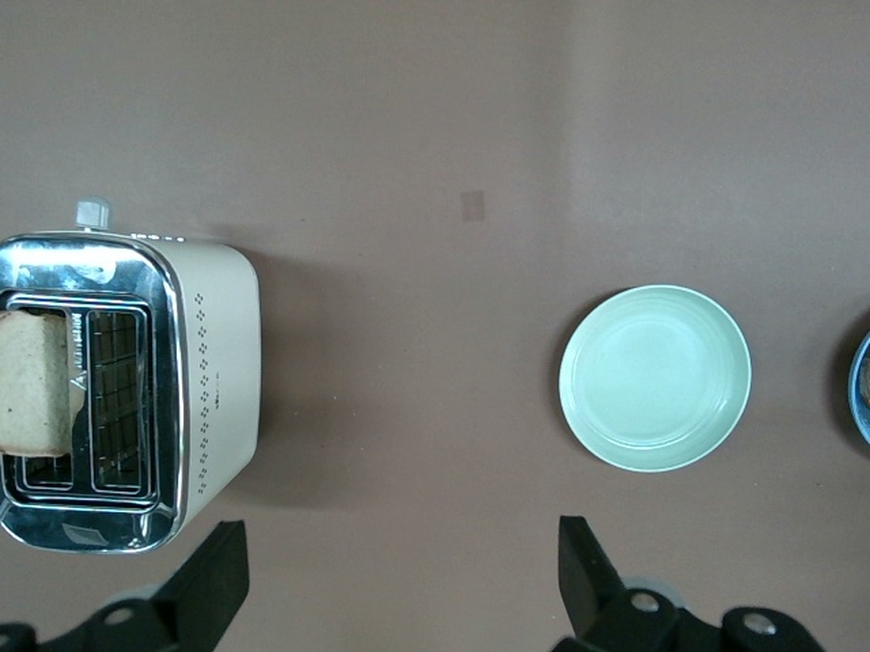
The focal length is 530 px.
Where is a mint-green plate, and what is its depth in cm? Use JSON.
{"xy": [657, 370], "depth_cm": 55.8}
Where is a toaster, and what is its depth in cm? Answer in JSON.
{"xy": [158, 309], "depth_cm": 37.9}
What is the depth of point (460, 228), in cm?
55.0
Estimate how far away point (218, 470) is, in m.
0.465
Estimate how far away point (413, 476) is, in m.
0.586
